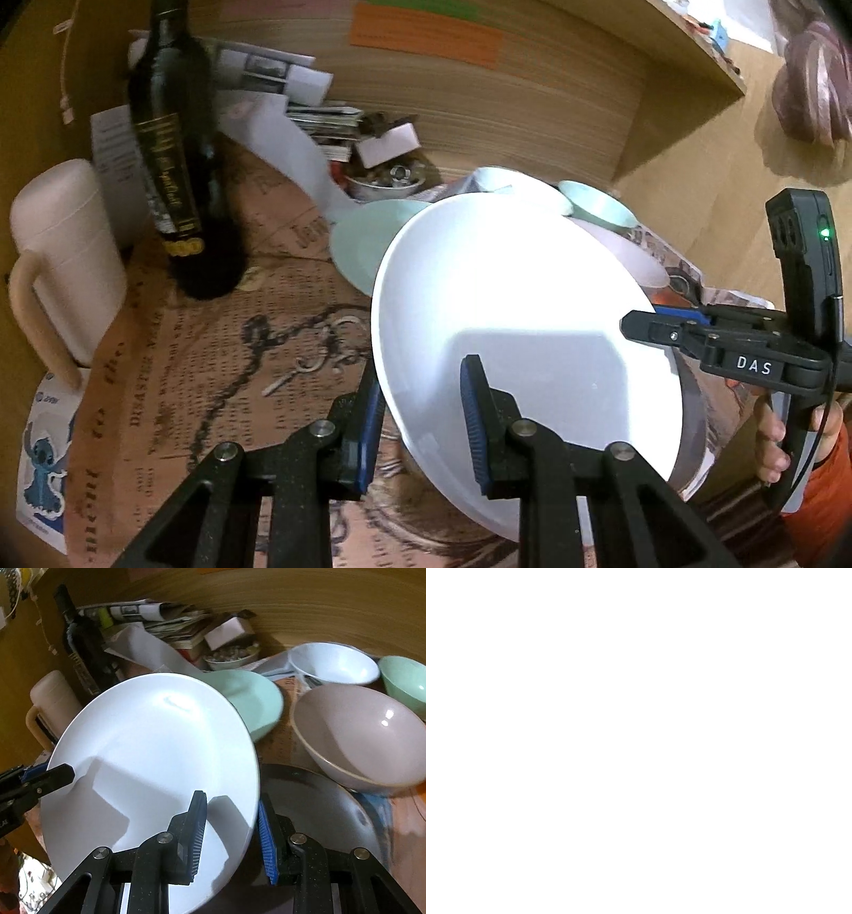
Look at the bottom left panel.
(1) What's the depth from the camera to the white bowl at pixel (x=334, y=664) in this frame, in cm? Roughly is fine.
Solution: Approximately 30 centimetres.
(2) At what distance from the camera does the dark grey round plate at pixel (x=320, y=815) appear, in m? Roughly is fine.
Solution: Approximately 0.16 metres.
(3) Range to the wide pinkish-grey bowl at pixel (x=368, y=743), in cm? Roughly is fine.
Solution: Approximately 20 centimetres.
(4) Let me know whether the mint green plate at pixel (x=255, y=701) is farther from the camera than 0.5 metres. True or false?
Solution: False.
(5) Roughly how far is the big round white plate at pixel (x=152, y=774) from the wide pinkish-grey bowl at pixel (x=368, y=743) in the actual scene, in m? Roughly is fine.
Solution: Approximately 0.24 metres.
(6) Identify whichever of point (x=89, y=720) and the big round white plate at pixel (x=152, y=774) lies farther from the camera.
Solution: Point (x=89, y=720).
